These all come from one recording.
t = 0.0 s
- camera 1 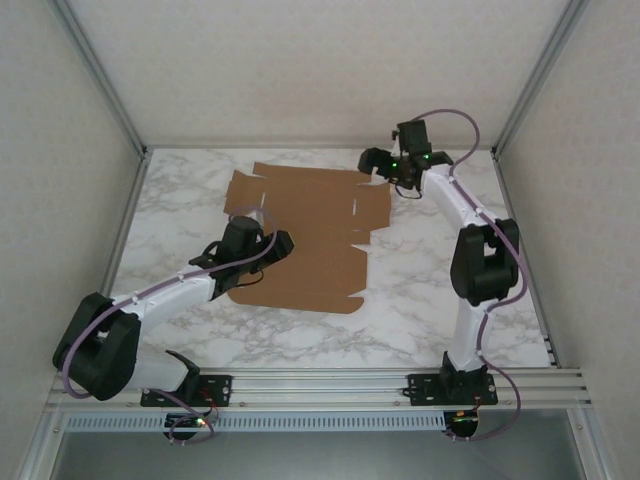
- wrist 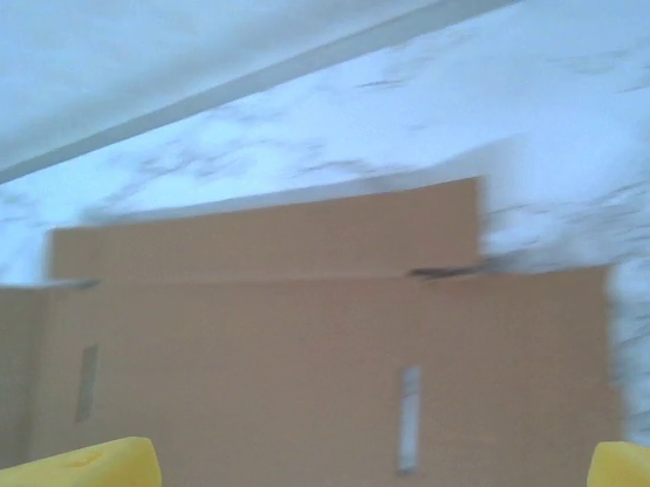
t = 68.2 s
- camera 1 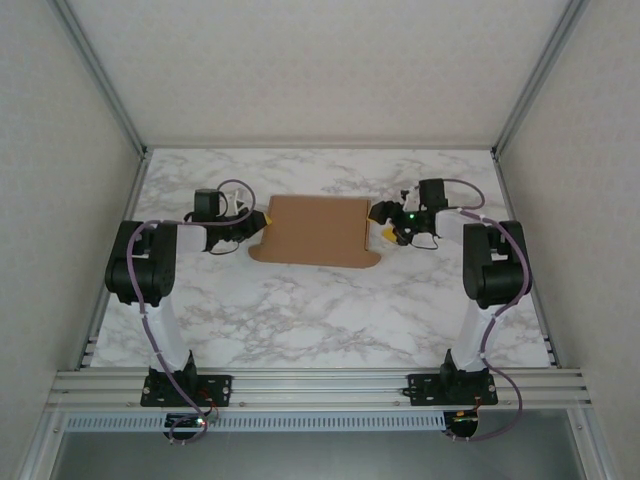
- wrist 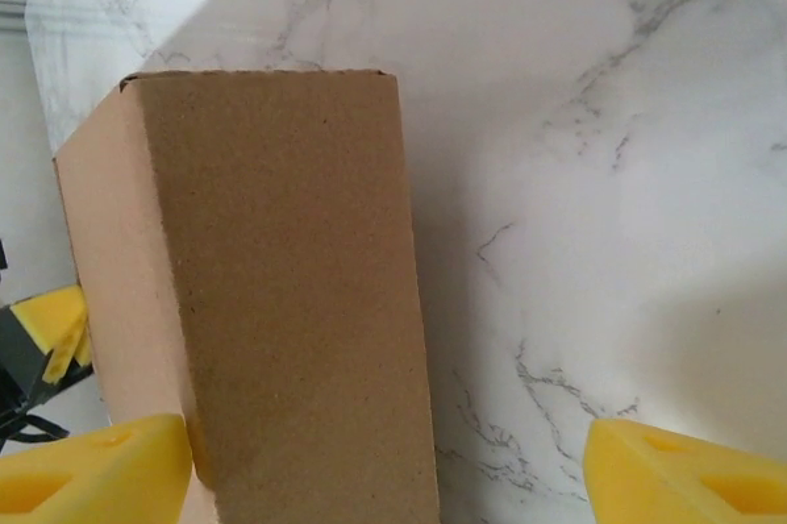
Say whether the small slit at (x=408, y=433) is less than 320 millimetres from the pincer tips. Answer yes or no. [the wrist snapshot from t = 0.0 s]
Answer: yes
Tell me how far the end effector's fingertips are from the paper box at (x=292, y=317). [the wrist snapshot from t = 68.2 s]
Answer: Something like 28 millimetres.
